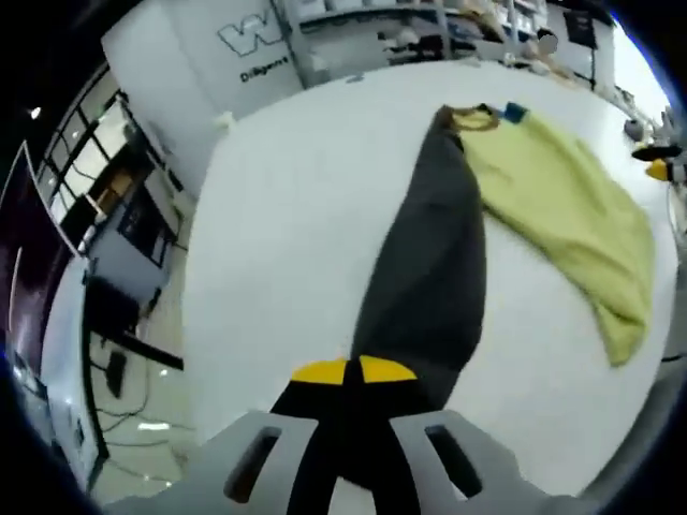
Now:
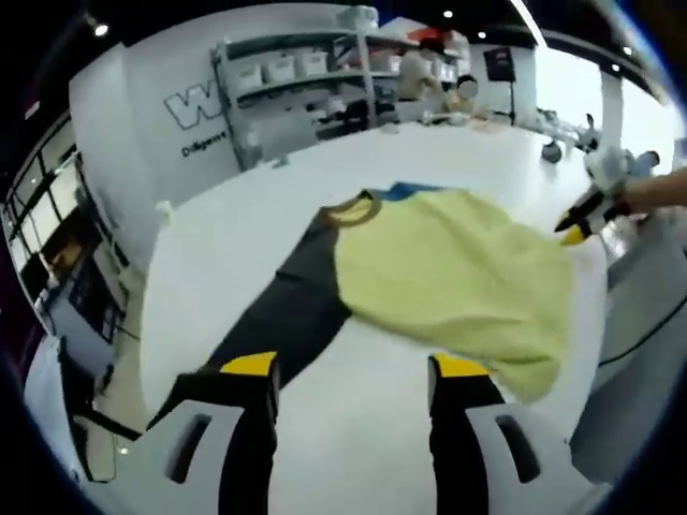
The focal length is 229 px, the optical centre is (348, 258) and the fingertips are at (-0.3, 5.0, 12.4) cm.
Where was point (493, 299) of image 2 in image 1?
[606, 241]
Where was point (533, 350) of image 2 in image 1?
[630, 306]
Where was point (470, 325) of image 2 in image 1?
[587, 255]
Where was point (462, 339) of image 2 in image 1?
[576, 264]
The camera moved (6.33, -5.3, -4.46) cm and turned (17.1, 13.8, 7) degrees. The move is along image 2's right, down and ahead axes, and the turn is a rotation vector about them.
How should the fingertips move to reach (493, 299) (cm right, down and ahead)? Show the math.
In image 1: (606, 241)
Lens distortion: too large to triangulate
Depth by eye ≈ 23.5 cm
Right of the camera ≈ 17.5 cm
Down from the camera ≈ 5.1 cm
From the fingertips = (right, down, depth) - fingertips = (17.5, 5.1, 23.5) - (-0.3, 5.0, 12.4) = (17.8, 0.1, 11.1) cm
Between the fingers? no
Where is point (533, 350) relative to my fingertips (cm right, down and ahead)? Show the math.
In image 1: (630, 306)
Lens distortion: too large to triangulate
Depth by eye ≈ 17.2 cm
Right of the camera ≈ 19.9 cm
Down from the camera ≈ 10.0 cm
From the fingertips = (right, down, depth) - fingertips = (19.9, 10.0, 17.2) - (-0.3, 5.0, 12.4) = (20.2, 5.0, 4.8) cm
Between the fingers? no
